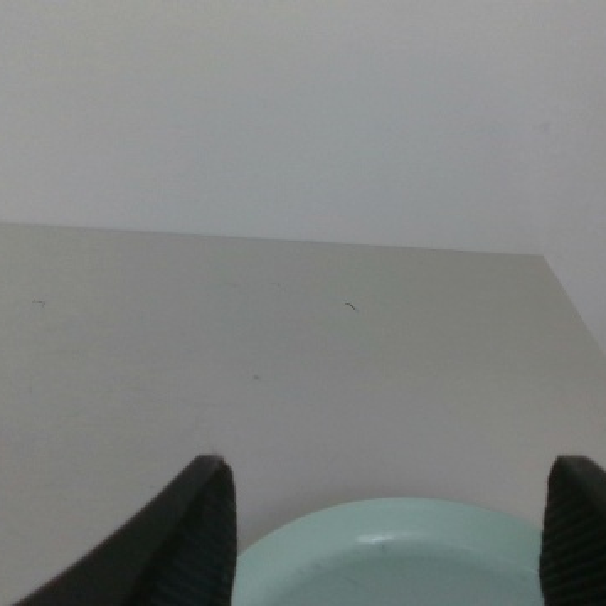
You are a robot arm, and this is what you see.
Q: How far must the end effector move forward until its tips are level with the mint bowl at pixel (389,569)?
A: about 6.5 inches
Q: Give the vertical distance between the gripper's pointing direction and the mint bowl at pixel (389,569) in the hand-mounted camera view.
A: down by 5.7 inches
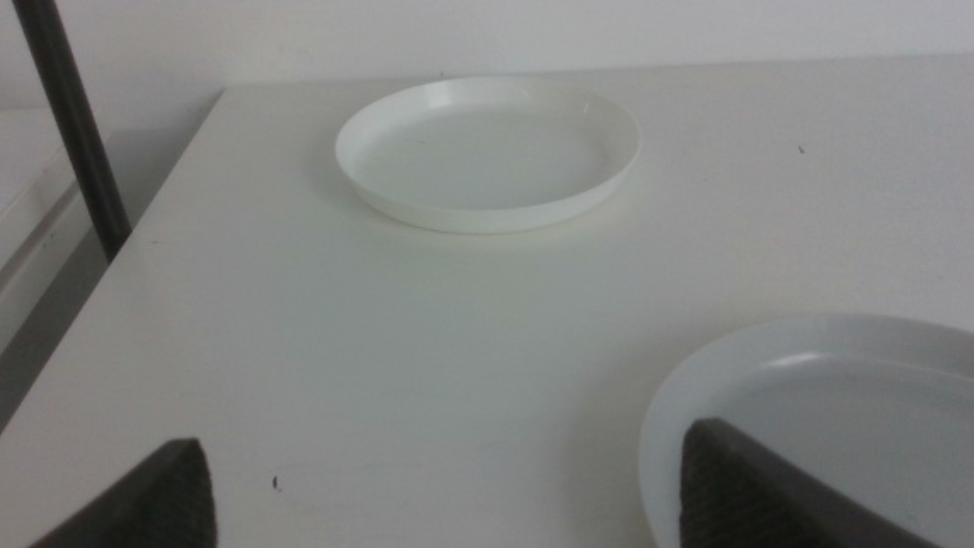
Q: How far must the end effector move forward until its tips are level with the dark pole at pixel (68,108)?
A: about 12.0 inches
Q: Give the vertical distance between the gripper's pointing direction and the dark pole at pixel (68,108) in the hand-mounted camera view.
A: up by 0.4 inches
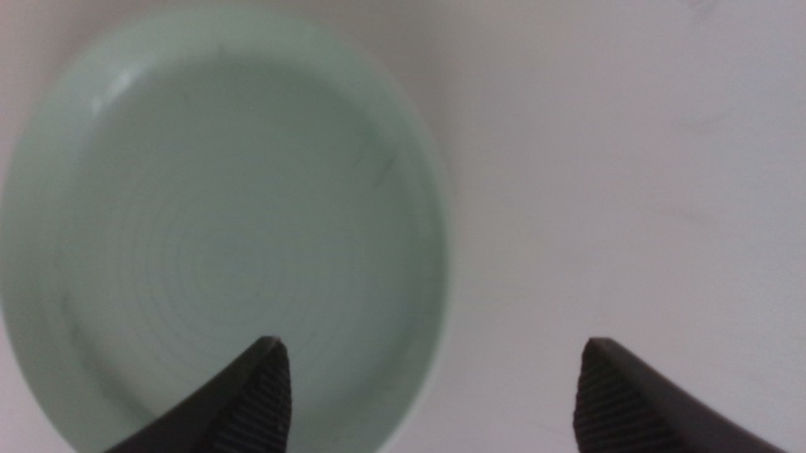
Q: How far must the end effector move forward until its tips are level with the pale mint green bowl at pixel (226,239)?
A: about 4.2 inches
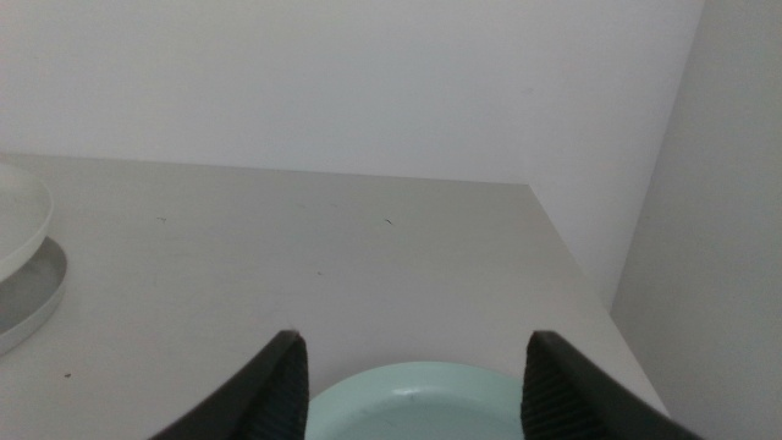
Q: How far must the end effector move forward until its tips are level with the green bowl at pixel (416,397)?
A: about 6.8 inches
